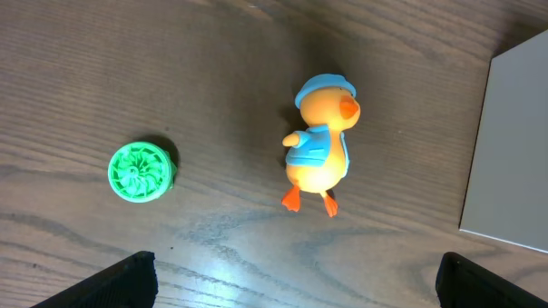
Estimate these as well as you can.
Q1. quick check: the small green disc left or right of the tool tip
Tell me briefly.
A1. From the hand's current position, the small green disc is to the left.

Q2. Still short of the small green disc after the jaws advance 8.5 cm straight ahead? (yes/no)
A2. yes

